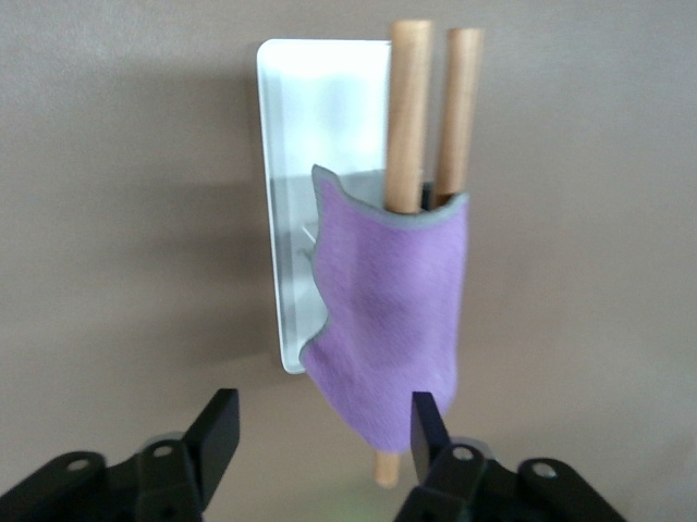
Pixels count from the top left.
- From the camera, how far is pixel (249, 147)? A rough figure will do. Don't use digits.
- Two hundred seventy-three millimetres
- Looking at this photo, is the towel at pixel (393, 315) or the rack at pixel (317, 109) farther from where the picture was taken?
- The rack
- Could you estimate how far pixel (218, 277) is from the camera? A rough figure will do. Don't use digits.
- Three hundred one millimetres
